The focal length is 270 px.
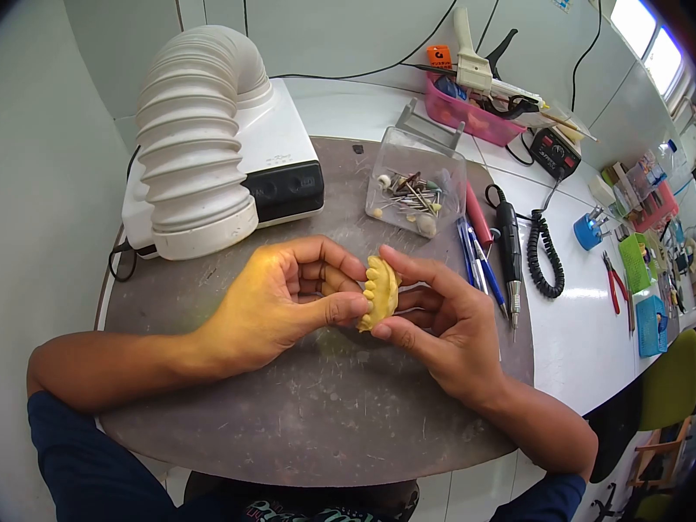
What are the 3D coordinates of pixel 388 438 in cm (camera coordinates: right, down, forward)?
(3.9, 15.6, 19.7)

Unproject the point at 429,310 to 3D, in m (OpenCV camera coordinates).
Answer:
(0.069, 0.041, 0.216)

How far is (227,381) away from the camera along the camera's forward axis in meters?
0.196

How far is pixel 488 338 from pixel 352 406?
0.410 ft

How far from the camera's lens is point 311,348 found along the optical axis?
22.1cm

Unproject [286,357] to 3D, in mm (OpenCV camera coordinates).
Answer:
(-52, 82, 214)

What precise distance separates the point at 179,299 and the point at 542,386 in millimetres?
423

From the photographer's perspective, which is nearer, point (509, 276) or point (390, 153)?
point (509, 276)

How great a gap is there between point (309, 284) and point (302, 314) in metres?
0.054

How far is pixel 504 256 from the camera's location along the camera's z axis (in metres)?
0.284

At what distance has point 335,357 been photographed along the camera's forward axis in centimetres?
22.1

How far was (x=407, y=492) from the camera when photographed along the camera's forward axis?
0.359 meters

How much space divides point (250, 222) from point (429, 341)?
5.50 inches

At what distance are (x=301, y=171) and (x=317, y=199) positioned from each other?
0.030 m

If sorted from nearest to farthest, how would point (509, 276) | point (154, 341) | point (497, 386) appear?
1. point (154, 341)
2. point (497, 386)
3. point (509, 276)

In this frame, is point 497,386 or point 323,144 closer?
point 497,386

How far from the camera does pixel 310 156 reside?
22.4 cm

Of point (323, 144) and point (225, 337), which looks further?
point (323, 144)

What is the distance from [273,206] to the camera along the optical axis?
8.76 inches

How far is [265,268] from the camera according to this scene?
173mm

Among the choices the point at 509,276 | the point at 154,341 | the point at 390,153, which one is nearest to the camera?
the point at 154,341

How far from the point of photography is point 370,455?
188mm

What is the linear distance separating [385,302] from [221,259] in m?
0.163
